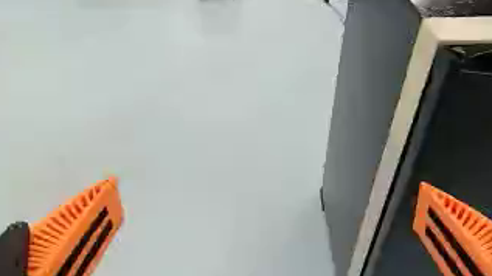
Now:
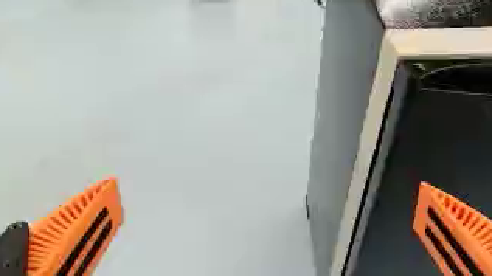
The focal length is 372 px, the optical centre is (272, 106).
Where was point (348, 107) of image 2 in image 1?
[375, 96]
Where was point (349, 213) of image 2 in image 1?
[377, 199]
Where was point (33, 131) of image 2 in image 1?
[47, 126]
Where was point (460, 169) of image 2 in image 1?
[491, 151]
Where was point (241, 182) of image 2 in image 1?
[255, 175]
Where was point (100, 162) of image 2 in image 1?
[115, 156]
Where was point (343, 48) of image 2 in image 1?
[369, 40]
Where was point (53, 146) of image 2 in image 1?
[68, 141]
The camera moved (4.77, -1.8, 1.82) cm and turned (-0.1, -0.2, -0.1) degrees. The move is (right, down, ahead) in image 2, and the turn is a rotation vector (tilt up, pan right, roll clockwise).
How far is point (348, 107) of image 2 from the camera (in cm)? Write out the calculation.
Same point in image 1: (375, 96)
Lens distortion: small
Corrected for the turn = (375, 96) rotated by (0.1, 0.2, 0.1) degrees = (376, 96)
Parallax in x = 376 - 348 = 28 px
Pixels from centre = 376 - 272 = 104 px
Depth = (focal length * move right - pixels from centre * move ahead) / parallax = (372 * 4.77 - 104 * 1.82) / 28 = (1774.44 - 189.28) / 28 = 1585.16 / 28 = 56.6 cm
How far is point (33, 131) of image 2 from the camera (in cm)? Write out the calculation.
Same point in image 1: (47, 126)
Lens distortion: small
Corrected for the turn = (47, 126) rotated by (0.1, 0.2, 0.1) degrees = (49, 125)
Parallax in x = 49 - 33 = 16 px
Pixels from centre = 49 - 272 = -223 px
Depth = (focal length * move right - pixels from centre * move ahead) / parallax = (372 * 4.77 - (-223) * 1.82) / 16 = (1774.44 - (-405.86)) / 16 = 2180.3 / 16 = 136.3 cm
